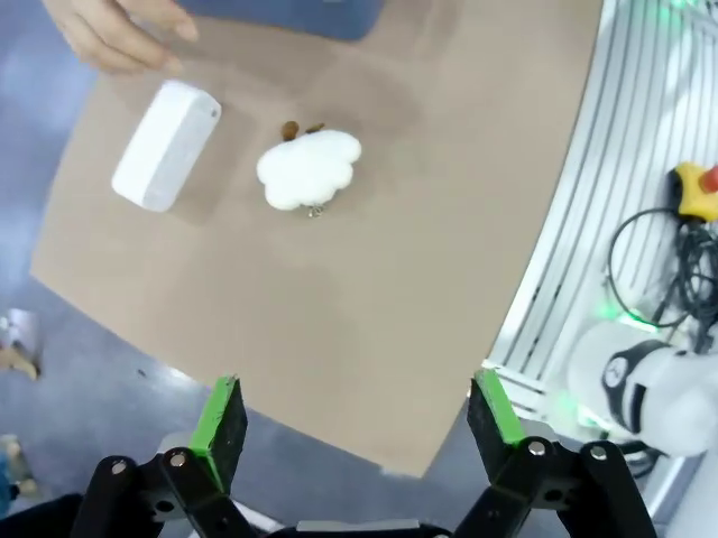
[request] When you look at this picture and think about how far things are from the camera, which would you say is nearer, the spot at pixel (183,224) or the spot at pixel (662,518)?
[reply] spot at pixel (183,224)
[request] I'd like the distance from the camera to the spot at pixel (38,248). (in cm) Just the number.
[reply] 44
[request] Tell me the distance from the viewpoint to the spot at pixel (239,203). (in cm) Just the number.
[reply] 42
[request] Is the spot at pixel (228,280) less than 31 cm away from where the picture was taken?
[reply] No.
